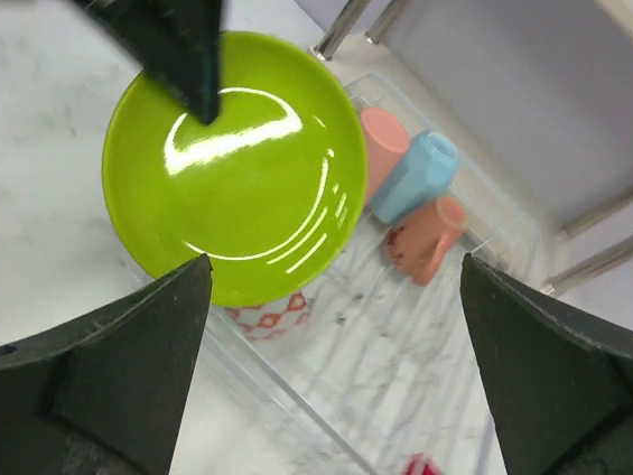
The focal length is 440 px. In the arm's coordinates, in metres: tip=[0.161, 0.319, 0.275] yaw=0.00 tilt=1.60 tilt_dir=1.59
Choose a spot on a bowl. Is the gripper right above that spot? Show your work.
Bowl: pixel (270, 311)
Going straight down, the gripper lands at: (171, 445)
Offset right in the image ≈ 0.028 m
Offset up in the image ≈ 0.063 m
Image right, in the arm's axes = (cos(yaw), sin(yaw)) = (cos(0.00), sin(0.00)) = (1.000, 0.000)
Image up, in the arm's axes = (-sin(yaw), cos(yaw)) = (0.000, 1.000)
Move = offset right * image right + offset up * image up = 0.028 * (1.000, 0.000) + 0.063 * (0.000, 1.000) = (0.028, 0.063) m
Target = tip + move = (0.161, 0.319) + (0.028, 0.063) = (0.189, 0.382) m
Length of the move = sqrt(0.028^2 + 0.063^2) = 0.069 m
Lined up (within 0.02 m)? 0.069 >= 0.02, so no
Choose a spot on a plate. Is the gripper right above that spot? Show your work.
Plate: pixel (238, 167)
Going straight down, the gripper lands at: (171, 445)
Offset right in the image ≈ -0.027 m, after correcting for the viewing angle (in raw pixels, the point is right of the landing spot)
Offset up in the image ≈ 0.106 m
Image right, in the arm's axes = (cos(yaw), sin(yaw)) = (cos(0.00), sin(0.00)) = (1.000, 0.000)
Image up, in the arm's axes = (-sin(yaw), cos(yaw)) = (0.000, 1.000)
Move = offset right * image right + offset up * image up = -0.027 * (1.000, 0.000) + 0.106 * (0.000, 1.000) = (-0.027, 0.106) m
Target = tip + move = (0.161, 0.319) + (-0.027, 0.106) = (0.134, 0.425) m
Length of the move = sqrt((-0.027)^2 + 0.106^2) = 0.109 m
Lined up (within 0.02 m)? 0.109 >= 0.02, so no
